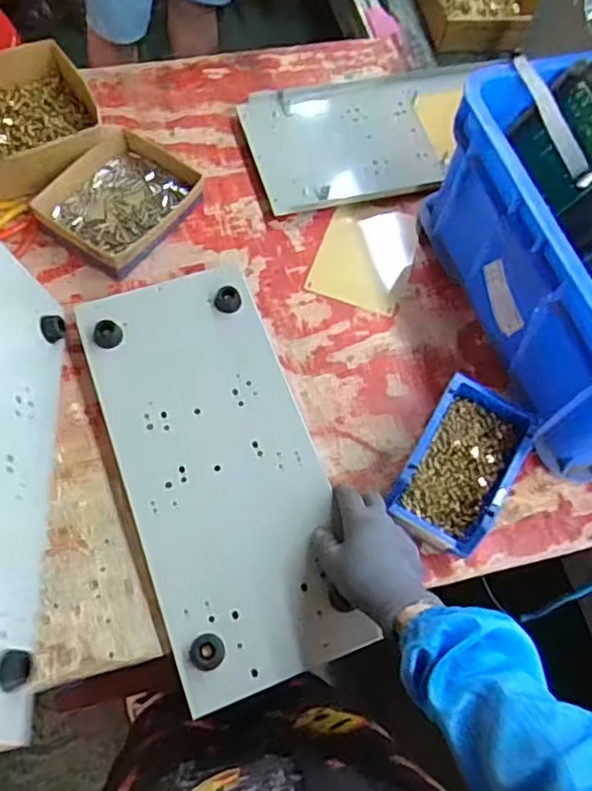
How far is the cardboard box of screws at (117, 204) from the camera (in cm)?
77.0
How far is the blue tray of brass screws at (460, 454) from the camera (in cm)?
63.7
